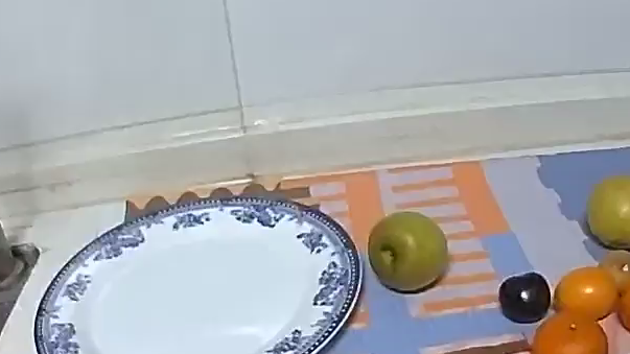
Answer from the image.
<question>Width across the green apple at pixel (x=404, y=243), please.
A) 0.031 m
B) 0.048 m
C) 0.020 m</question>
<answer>B) 0.048 m</answer>
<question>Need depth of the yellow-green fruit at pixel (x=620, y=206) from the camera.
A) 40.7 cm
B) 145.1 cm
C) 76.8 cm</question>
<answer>A) 40.7 cm</answer>
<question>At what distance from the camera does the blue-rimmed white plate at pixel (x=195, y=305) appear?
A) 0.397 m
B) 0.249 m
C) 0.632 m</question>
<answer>A) 0.397 m</answer>
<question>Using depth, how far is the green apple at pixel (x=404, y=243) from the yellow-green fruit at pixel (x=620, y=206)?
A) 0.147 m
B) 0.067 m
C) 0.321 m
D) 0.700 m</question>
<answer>A) 0.147 m</answer>
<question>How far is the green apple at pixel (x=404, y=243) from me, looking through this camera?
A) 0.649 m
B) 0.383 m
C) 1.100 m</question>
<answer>B) 0.383 m</answer>
